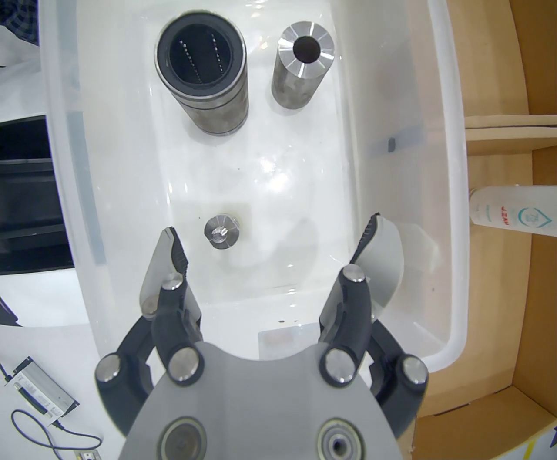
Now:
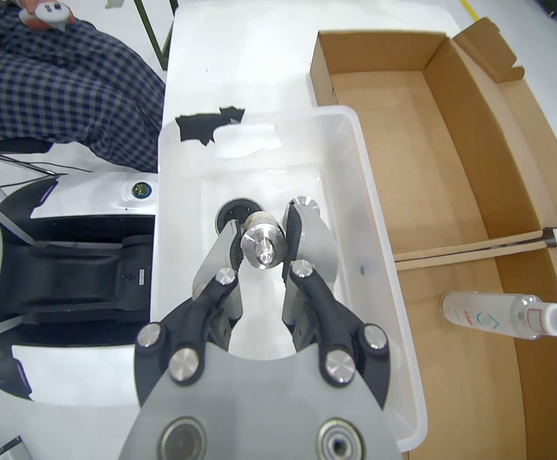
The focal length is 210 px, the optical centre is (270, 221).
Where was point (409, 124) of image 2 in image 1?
out of view
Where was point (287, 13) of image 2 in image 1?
out of view
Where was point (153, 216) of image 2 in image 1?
hidden
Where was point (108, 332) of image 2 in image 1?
hidden
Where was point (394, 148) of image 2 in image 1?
out of view
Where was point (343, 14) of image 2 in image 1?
out of view
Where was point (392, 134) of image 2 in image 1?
out of view
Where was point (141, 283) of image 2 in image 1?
hidden
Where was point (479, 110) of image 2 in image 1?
out of view
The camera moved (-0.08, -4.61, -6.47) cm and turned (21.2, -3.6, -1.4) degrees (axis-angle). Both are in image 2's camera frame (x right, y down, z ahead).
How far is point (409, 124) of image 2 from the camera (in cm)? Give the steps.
Same point in image 1: out of view, so can't triangulate
Depth ≈ 31.0 cm
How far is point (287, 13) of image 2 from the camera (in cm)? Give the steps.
Same point in image 1: out of view, so can't triangulate
Depth ≈ 38.0 cm
